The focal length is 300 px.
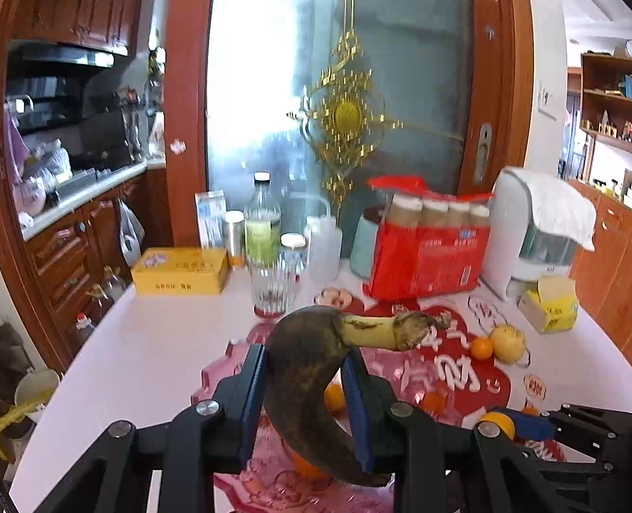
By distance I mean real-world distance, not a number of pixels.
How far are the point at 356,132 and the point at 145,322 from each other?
0.56 meters

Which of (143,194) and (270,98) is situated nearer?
(270,98)

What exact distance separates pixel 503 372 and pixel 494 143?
1.763ft

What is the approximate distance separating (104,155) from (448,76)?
6.139ft

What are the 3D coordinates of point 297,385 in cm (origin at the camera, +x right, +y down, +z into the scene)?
(-0.6, 4.7, 10.1)

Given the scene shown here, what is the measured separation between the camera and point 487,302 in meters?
0.57

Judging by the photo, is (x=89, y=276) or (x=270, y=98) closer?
(x=270, y=98)

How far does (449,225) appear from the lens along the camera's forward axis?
0.52 meters

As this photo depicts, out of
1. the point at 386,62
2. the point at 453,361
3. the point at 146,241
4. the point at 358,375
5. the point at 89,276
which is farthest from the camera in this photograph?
the point at 146,241

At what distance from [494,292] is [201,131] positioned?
76.1 cm

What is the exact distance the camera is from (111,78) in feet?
4.77

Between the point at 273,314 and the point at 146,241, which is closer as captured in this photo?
the point at 273,314

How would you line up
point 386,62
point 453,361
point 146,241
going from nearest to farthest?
1. point 453,361
2. point 386,62
3. point 146,241

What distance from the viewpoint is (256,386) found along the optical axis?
8.8 cm

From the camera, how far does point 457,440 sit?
0.06 m

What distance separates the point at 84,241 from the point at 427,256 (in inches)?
59.62

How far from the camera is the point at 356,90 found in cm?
55.9

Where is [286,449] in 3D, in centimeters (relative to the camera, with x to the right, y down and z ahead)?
(-3.0, 20.9, 27.1)

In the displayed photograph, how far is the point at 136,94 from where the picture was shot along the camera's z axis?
5.330 ft

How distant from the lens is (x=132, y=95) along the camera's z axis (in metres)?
1.60

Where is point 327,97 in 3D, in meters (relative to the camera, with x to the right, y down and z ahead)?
(0.029, -0.339, 0.564)

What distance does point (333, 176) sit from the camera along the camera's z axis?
65.0cm

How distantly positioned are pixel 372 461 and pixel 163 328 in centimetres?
45.7
